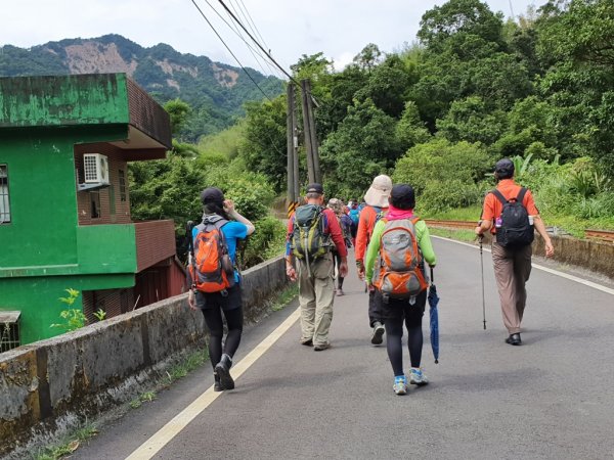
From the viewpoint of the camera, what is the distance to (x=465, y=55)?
2665 inches

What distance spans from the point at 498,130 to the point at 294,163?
1271 inches

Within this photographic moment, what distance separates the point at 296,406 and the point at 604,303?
5972 mm

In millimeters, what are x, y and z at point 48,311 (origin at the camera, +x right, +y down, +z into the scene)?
(-5570, 1754, 14516)

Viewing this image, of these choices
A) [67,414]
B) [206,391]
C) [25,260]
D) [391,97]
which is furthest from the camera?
[391,97]

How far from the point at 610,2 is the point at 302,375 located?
1735 centimetres

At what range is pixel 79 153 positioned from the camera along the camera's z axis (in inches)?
604

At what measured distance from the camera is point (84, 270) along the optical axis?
14312mm

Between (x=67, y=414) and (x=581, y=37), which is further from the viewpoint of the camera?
(x=581, y=37)

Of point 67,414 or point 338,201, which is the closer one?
point 67,414

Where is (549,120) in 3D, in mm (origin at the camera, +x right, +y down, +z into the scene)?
(8081, -3673, 22484)

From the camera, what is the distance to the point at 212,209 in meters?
5.77

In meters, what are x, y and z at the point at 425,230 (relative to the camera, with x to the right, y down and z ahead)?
(0.96, 0.00, 5.46)

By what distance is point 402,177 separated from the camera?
2045 inches

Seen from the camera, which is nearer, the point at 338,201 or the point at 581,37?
the point at 338,201

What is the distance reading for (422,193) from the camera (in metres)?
51.7

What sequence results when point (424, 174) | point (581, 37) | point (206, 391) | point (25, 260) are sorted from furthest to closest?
point (424, 174) → point (581, 37) → point (25, 260) → point (206, 391)

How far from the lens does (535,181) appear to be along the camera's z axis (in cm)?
3641

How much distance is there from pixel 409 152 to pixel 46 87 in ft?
137

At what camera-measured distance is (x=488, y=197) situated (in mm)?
7199

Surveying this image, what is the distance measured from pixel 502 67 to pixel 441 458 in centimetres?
6058

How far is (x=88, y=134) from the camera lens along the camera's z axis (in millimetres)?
14484

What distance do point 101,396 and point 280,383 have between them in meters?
1.54
